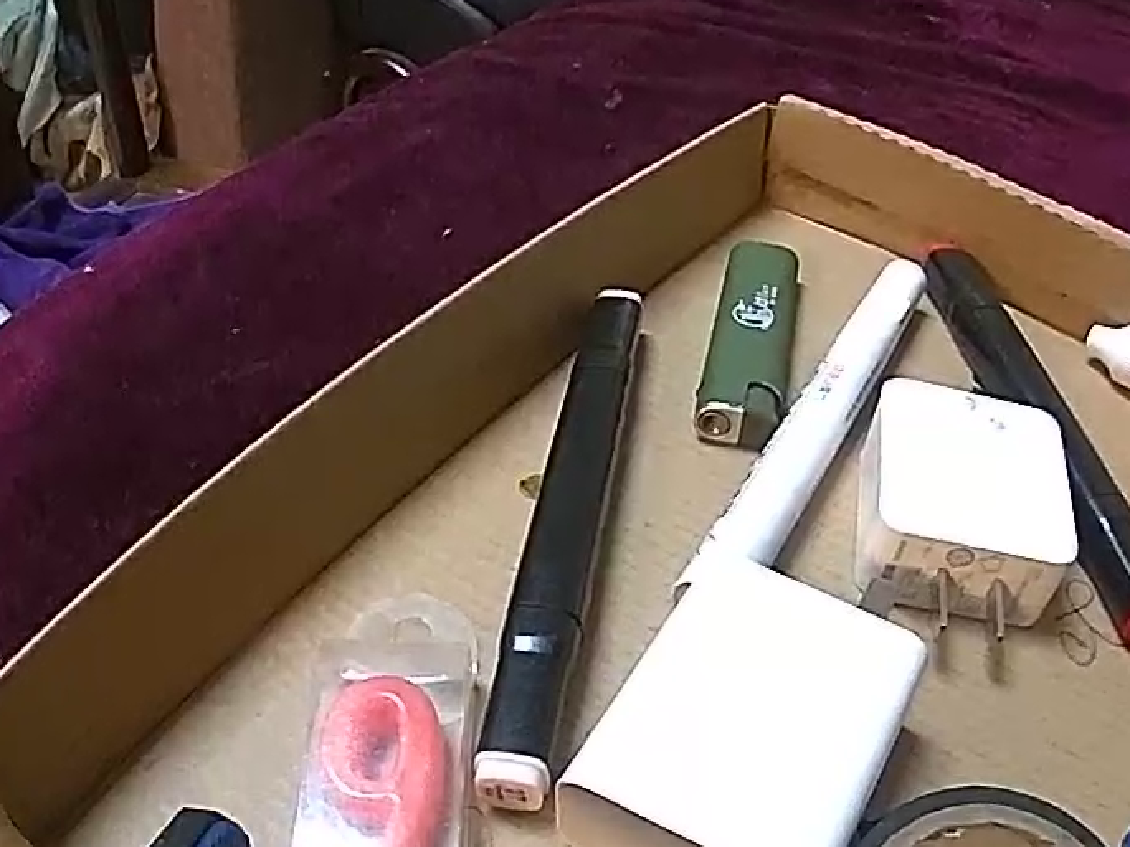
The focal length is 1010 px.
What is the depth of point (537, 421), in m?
0.243
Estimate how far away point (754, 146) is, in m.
0.307
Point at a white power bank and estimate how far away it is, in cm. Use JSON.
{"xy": [740, 753], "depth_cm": 15.9}
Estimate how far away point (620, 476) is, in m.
0.233
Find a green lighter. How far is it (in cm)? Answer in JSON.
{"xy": [752, 349], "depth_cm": 25.1}
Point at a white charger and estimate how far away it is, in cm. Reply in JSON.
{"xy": [972, 506], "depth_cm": 20.6}
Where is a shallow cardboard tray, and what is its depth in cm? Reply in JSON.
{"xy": [344, 423], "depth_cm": 20.0}
